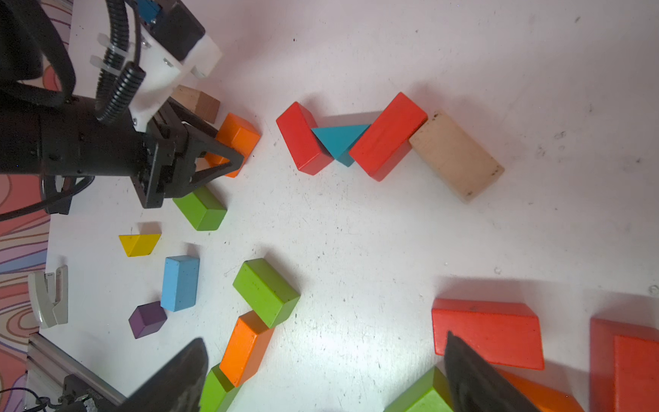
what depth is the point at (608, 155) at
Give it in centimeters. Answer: 16.9 centimetres
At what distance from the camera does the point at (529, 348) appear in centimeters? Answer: 15.2 centimetres
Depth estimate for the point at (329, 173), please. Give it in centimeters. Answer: 25.8 centimetres
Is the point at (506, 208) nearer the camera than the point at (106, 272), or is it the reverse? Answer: the point at (506, 208)
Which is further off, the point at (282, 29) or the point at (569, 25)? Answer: the point at (282, 29)
